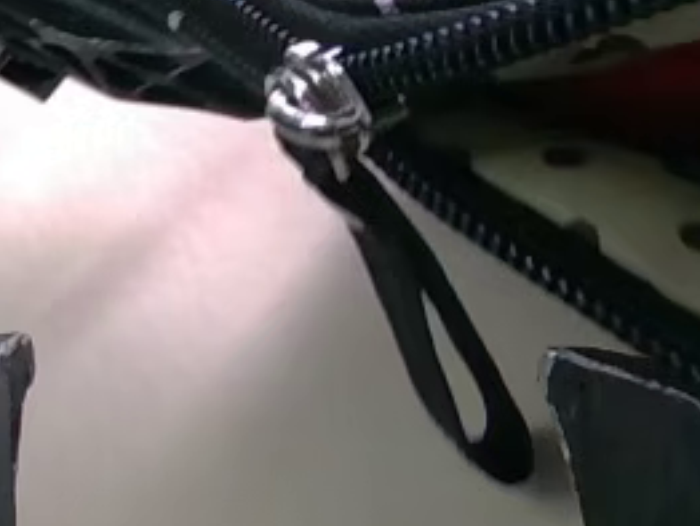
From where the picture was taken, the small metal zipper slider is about 0.100 m away.
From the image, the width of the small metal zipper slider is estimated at 0.011 m.
